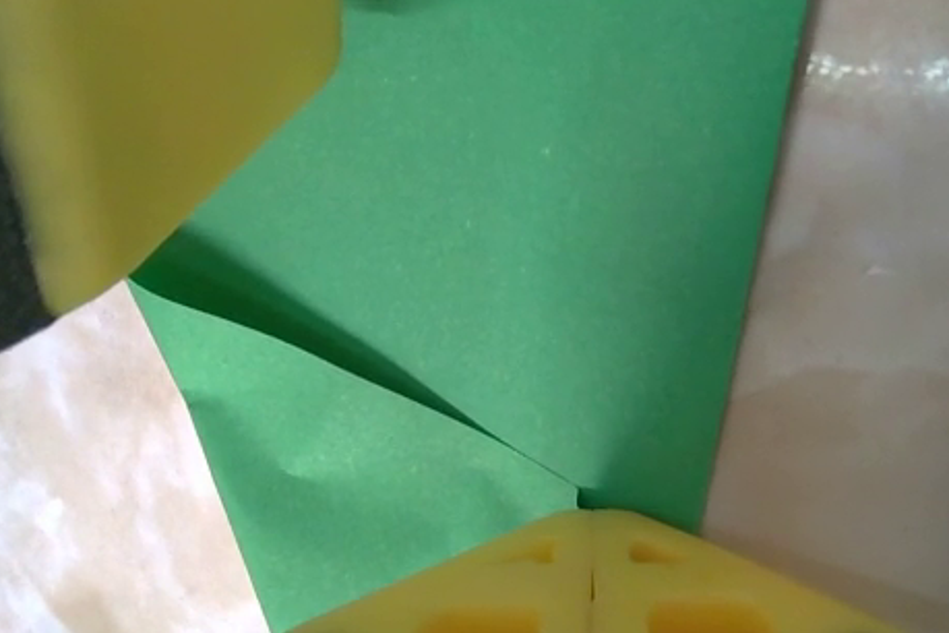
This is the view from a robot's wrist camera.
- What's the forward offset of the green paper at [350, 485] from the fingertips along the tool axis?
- 2.0 centimetres from the fingertips.
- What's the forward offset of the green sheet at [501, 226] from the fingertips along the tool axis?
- 1.4 centimetres from the fingertips.
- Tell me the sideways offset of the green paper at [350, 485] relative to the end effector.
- About 3.5 centimetres to the left, I think.
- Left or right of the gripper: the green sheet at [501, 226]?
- My answer: left.
